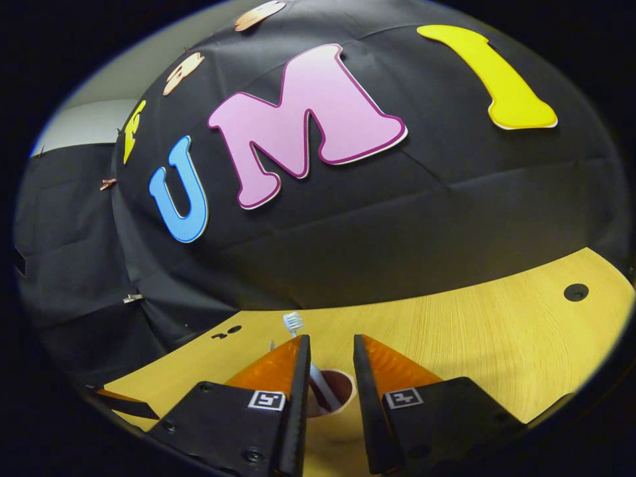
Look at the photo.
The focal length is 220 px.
Report the point-to-point distance between the spot at pixel <340, 201> and the spot at pixel <470, 314>. Use a full sentence. The real-world distance between the spot at pixel <340, 201> and the spot at pixel <470, 314> is approximately 31.4 cm.
Estimate depth: the spot at pixel <274, 201>. Use a full sentence. The distance from the camera to the spot at pixel <274, 201> is 40.5 cm.
How far does the camera sit from the spot at pixel <271, 303>? Use a full sentence. The spot at pixel <271, 303> has a depth from the camera of 58.8 cm.
Out of the spot at pixel <340, 201> and the spot at pixel <246, 346>, which is closer in? Use a full sentence. In the depth comparison of the spot at pixel <340, 201> and the spot at pixel <246, 346>, the closer one is the spot at pixel <340, 201>.
How distant is the spot at pixel <246, 346> from the spot at pixel <375, 143>? Use a full sentence. The real-world distance between the spot at pixel <375, 143> and the spot at pixel <246, 346> is approximately 56.1 cm.
Find the depth of the spot at pixel <470, 314>. Use a full sentence. The depth of the spot at pixel <470, 314> is 26.0 cm.
How far away from the viewer does the spot at pixel <211, 110> sit? Use a full sentence. In this image, the depth of the spot at pixel <211, 110> is roughly 37.5 cm.
